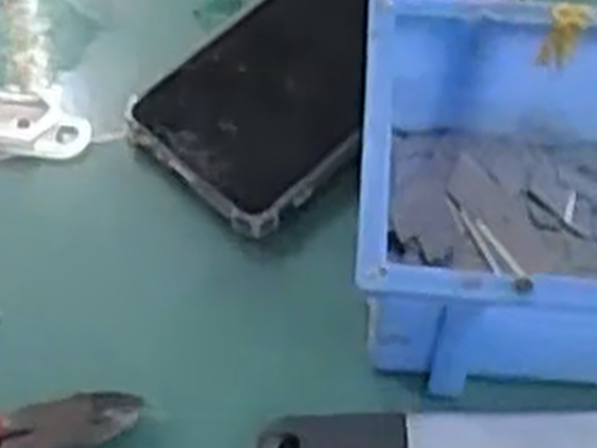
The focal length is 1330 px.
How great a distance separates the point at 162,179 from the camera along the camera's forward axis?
513mm

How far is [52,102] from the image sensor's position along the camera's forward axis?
0.525 metres

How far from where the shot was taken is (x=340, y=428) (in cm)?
44.8

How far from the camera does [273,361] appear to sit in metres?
0.465

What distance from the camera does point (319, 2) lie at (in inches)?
21.24

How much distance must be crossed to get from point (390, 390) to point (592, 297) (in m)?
0.088

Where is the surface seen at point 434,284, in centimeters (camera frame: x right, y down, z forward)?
(4.1, 1.8, 40.3)

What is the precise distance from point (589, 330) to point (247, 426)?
0.118 metres

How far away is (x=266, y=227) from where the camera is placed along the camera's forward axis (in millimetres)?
495

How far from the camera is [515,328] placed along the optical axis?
0.426 m

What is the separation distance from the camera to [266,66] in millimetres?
527

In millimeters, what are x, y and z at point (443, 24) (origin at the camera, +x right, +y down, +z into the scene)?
(51, -70, 469)

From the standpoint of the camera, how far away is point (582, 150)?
0.511 meters

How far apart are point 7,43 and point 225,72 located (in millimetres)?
94

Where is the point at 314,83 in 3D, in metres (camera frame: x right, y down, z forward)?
(0.006, -0.056, 0.524)
